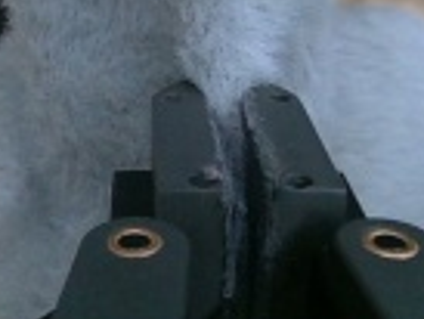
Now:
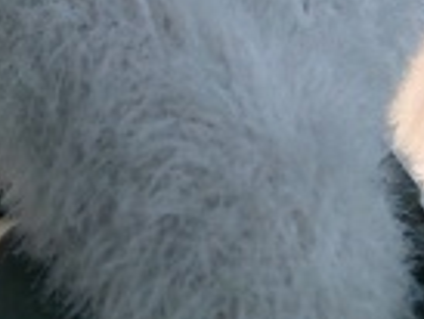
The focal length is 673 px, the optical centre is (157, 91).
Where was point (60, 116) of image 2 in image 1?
moved
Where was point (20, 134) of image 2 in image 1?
moved
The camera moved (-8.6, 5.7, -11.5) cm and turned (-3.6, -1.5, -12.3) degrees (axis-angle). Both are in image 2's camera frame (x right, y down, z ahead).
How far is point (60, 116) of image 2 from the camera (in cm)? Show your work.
Same point in image 1: it moved, so can't triangulate
Depth by eye ≈ 6.5 cm
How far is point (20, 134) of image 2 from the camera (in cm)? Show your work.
Same point in image 1: it moved, so can't triangulate
Depth by eye ≈ 6.7 cm
